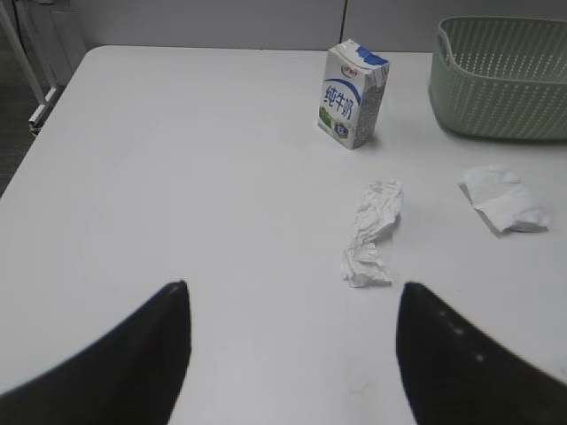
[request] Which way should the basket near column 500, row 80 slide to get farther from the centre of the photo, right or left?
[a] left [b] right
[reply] b
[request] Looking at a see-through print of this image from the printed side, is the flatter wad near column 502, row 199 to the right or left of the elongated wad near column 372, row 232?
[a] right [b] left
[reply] a
